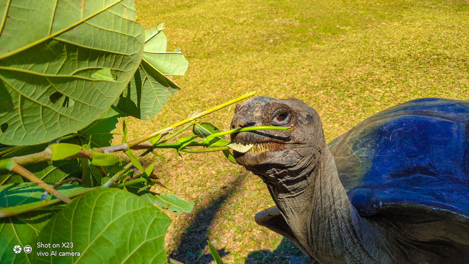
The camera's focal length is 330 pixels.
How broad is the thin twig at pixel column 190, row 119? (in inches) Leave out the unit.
0.2
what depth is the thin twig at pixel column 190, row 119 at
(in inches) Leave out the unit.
19.5
